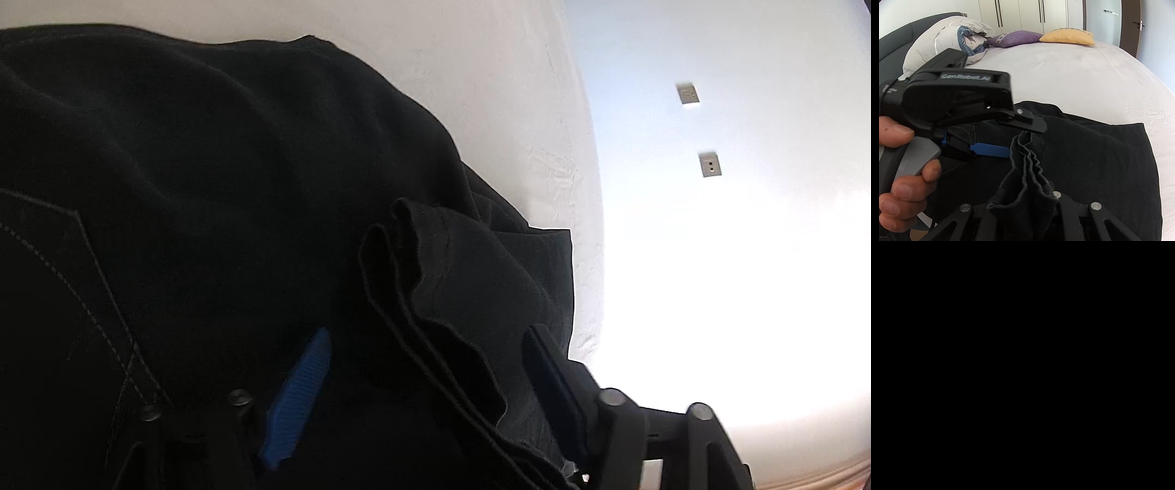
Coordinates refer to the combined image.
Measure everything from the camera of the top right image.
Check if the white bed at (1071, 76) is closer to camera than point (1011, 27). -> yep
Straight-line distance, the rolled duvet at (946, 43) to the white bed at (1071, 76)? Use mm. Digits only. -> 623
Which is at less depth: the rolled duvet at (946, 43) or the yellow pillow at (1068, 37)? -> rolled duvet
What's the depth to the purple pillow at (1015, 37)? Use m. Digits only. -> 0.883
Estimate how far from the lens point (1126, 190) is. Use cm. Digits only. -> 10.0
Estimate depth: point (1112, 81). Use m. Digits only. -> 0.375
